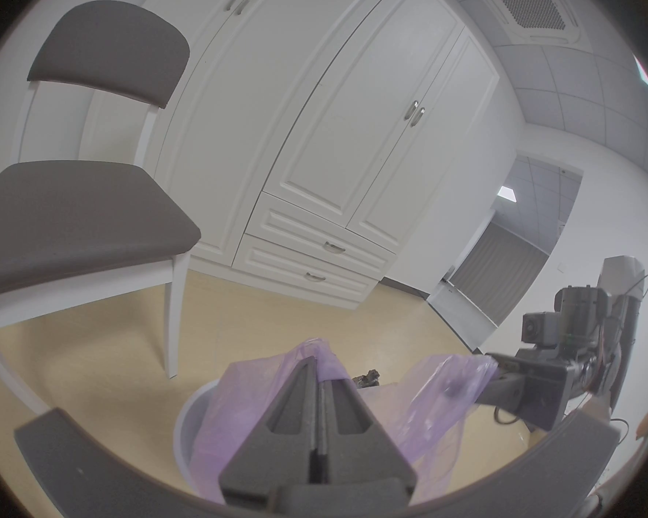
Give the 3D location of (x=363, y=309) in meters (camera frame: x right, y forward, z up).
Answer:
(0.276, 1.287, -0.350)

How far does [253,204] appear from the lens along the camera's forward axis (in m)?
0.684

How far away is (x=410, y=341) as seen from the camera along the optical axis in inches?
48.19

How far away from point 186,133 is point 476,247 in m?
7.458

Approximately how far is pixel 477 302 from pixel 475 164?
5.632 m

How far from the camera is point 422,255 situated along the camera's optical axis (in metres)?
1.963

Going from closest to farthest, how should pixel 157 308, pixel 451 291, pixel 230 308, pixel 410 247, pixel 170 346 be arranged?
1. pixel 170 346
2. pixel 157 308
3. pixel 230 308
4. pixel 410 247
5. pixel 451 291

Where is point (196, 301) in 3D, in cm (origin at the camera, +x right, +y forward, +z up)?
(-48.9, 62.9, -16.1)

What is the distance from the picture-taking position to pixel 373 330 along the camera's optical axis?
111.0cm

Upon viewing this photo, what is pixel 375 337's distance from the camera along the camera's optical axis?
1.057 meters

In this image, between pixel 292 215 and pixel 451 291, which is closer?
pixel 292 215

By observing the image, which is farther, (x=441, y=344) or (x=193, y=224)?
(x=441, y=344)

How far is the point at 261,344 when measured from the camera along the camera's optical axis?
0.638 m

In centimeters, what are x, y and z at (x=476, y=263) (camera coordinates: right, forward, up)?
(509.0, 535.5, -12.7)

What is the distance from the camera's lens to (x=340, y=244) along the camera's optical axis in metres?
0.890

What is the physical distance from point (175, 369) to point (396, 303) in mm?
1745

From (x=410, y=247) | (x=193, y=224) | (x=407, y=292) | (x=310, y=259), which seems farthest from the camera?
(x=407, y=292)

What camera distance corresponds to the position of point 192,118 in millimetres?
456

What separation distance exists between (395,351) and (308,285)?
65.9 cm

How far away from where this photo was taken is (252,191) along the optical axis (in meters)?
0.657

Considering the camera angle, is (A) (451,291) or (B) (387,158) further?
(A) (451,291)

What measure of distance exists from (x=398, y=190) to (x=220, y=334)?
95.7cm

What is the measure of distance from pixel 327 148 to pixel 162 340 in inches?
33.83
